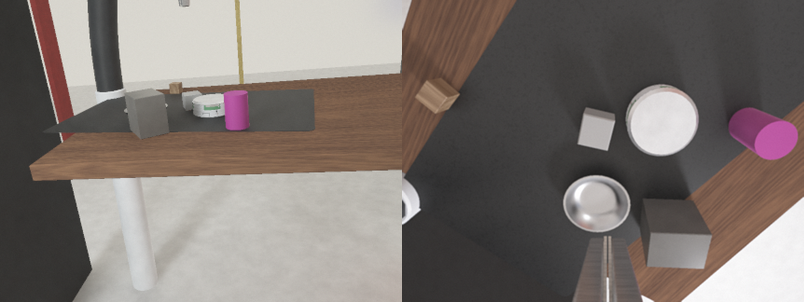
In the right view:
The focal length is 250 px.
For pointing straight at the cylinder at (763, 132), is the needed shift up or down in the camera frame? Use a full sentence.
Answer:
Going by the hand-eye camera, the hand must shift toward the cylinder at (763, 132) up.
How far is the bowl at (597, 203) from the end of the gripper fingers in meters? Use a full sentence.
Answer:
Measured at the fingertips, my distance to the bowl at (597, 203) is 0.250 metres.
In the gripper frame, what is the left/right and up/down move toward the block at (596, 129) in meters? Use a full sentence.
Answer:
Pointing the fingers straight at the block at (596, 129) calls for a shift of 0.013 metres left and 0.006 metres up.
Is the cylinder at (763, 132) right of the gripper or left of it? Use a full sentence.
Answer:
Relative to my fingers, the cylinder at (763, 132) is on my right.
